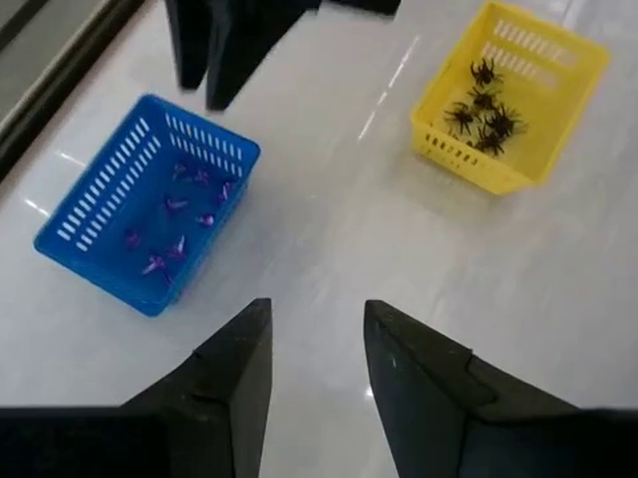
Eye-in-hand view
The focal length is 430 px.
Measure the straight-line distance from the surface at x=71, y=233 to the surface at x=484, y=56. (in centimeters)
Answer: 41.0
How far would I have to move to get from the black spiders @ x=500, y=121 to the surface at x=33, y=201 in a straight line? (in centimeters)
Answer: 43.4
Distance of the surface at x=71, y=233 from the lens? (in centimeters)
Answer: 32.4
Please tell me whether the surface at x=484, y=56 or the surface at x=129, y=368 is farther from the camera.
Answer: surface at x=484, y=56
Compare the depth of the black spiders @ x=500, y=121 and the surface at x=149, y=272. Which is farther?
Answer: black spiders @ x=500, y=121
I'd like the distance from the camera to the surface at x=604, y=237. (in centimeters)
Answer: 38.8
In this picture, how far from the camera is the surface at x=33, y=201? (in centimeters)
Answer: 36.8
